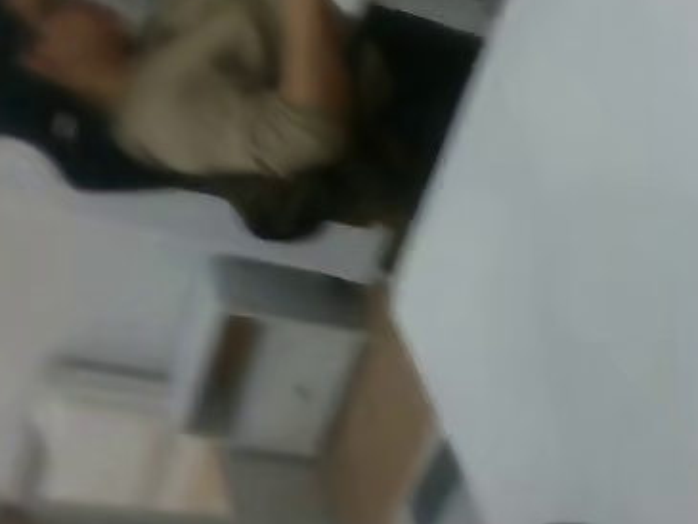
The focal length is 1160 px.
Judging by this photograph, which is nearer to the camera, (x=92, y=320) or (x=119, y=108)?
(x=119, y=108)

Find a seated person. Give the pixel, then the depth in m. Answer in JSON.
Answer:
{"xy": [197, 73], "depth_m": 1.907}

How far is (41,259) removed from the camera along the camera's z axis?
9.788 feet

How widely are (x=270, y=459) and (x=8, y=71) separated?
133.1 centimetres

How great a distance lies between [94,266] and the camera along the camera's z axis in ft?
9.875

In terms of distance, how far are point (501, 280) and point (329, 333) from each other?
224.5cm

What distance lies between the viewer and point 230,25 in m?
1.918

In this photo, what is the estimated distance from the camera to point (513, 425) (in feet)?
1.866

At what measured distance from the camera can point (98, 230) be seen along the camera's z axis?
2973 mm

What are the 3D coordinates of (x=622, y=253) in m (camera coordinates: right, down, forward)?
(0.120, -0.004, 0.504)

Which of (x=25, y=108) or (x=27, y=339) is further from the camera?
(x=27, y=339)

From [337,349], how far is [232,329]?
10.29 inches

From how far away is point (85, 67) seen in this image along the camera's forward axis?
1.990m

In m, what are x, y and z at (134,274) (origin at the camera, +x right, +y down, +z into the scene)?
(-0.546, 0.033, 3.037)

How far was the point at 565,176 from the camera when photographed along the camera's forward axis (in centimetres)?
57.3

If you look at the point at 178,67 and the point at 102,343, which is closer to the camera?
the point at 178,67

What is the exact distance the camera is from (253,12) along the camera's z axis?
1919mm

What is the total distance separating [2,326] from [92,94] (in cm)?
121.2
